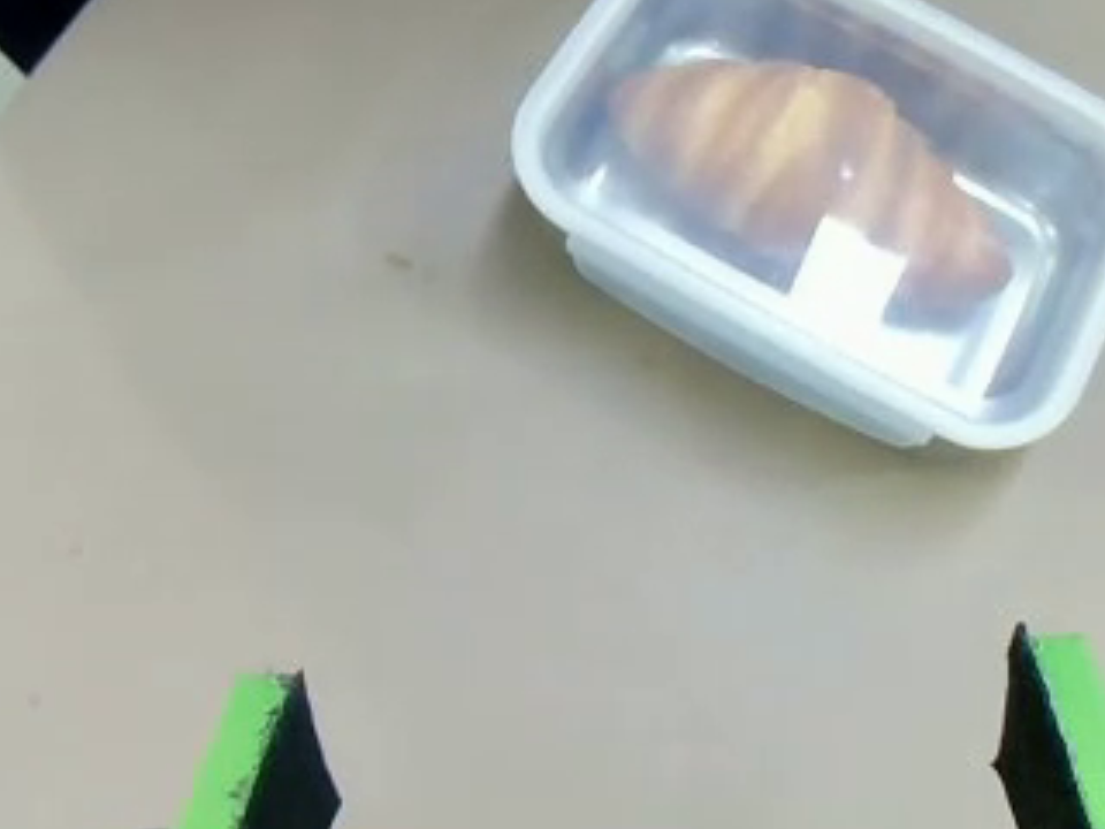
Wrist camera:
> How broad is the golden croissant-shaped bread at x=768, y=146? Measure in metres. Digits only.
0.065
> What's the camera's distance to the golden croissant-shaped bread at x=768, y=146? Measure in metres. Digits only.
0.406
